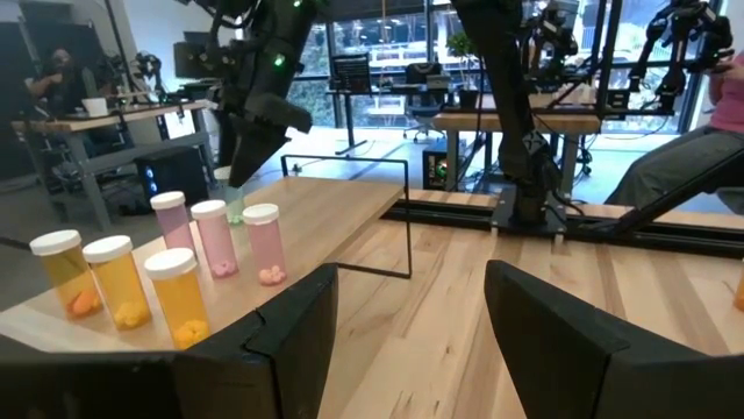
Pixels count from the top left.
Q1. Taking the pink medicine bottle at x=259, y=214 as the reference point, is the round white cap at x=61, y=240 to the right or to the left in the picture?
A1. Left

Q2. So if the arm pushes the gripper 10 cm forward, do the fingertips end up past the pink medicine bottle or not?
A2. Nope

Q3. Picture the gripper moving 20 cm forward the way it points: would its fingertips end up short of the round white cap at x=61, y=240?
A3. Nope

